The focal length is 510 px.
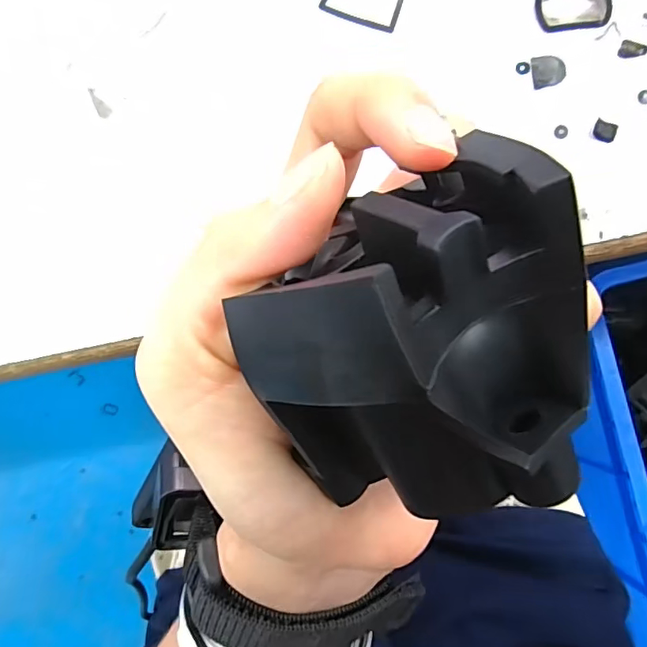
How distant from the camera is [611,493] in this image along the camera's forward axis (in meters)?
0.595

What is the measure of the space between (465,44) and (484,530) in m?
0.250

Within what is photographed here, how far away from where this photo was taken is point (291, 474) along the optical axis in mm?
98

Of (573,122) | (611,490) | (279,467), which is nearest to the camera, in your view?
(279,467)

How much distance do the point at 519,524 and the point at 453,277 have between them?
0.292 metres

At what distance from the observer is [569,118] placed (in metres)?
0.173

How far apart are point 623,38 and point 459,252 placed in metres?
0.162

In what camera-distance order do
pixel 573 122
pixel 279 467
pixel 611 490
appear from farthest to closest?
1. pixel 611 490
2. pixel 573 122
3. pixel 279 467

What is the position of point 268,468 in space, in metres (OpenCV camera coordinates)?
(-0.010, 0.028, 0.096)

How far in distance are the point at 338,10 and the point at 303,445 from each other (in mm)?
157

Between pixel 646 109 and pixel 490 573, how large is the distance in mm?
238

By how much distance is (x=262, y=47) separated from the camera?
0.577 feet

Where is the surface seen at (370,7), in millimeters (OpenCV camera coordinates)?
(16, -109, 178)

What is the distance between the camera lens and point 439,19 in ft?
0.584

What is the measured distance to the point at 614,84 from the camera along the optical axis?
0.569 ft

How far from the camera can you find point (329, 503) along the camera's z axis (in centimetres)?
10.3

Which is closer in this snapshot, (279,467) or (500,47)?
(279,467)

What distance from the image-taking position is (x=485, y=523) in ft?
0.972

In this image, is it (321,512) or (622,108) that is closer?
(321,512)

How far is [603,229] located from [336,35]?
0.112 metres

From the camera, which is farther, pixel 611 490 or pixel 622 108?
pixel 611 490

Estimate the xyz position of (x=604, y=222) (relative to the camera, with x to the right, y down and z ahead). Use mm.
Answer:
(93, -33, 170)

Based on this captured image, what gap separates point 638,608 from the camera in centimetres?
57.3
